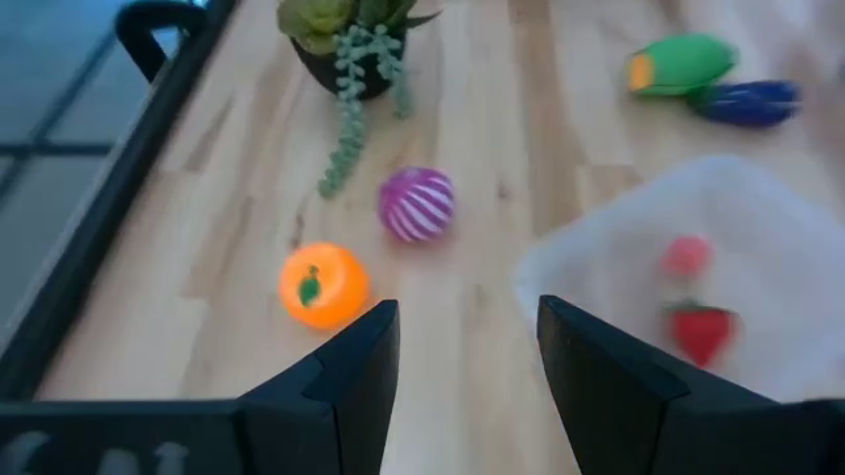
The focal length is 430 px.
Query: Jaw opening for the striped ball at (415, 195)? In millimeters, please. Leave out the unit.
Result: 49
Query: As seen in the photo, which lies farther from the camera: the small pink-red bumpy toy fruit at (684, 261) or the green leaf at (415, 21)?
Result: green leaf
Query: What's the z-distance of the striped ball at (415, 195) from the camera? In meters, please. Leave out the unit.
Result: 0.278
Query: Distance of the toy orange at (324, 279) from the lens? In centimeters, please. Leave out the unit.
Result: 25.0
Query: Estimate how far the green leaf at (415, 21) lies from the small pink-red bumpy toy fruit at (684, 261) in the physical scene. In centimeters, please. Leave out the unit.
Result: 27.1
